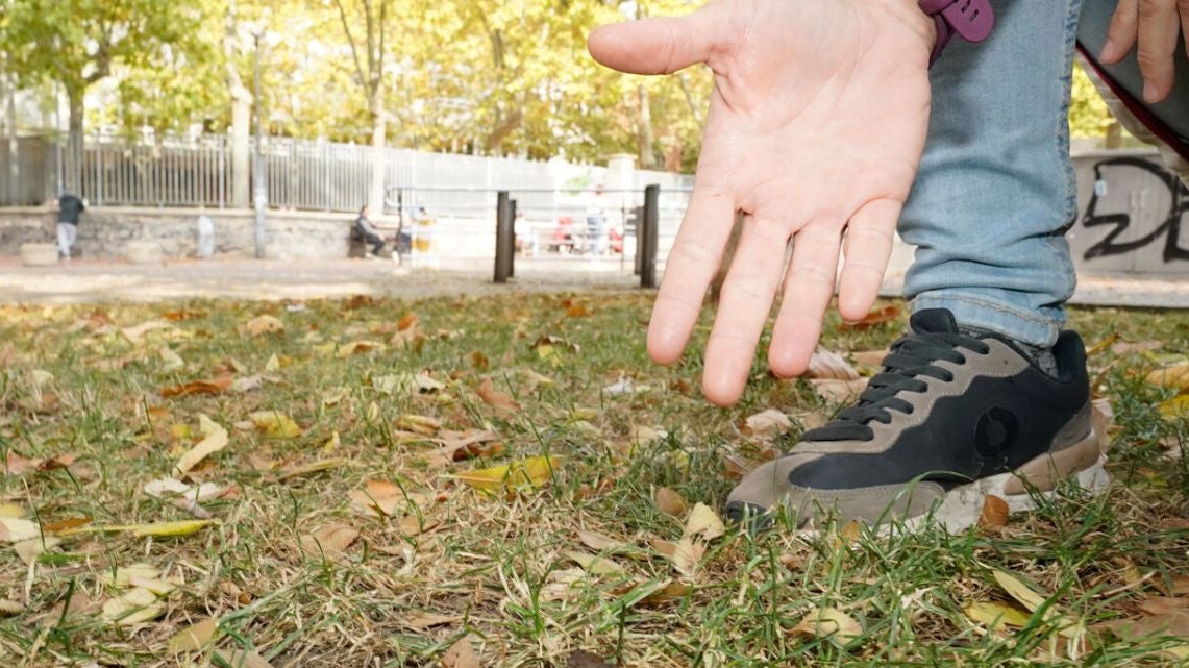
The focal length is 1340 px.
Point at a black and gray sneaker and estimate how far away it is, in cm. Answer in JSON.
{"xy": [940, 437], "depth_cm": 75.4}
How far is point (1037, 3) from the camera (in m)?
0.792
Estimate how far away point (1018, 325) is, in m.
0.810
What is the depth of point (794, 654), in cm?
60.1
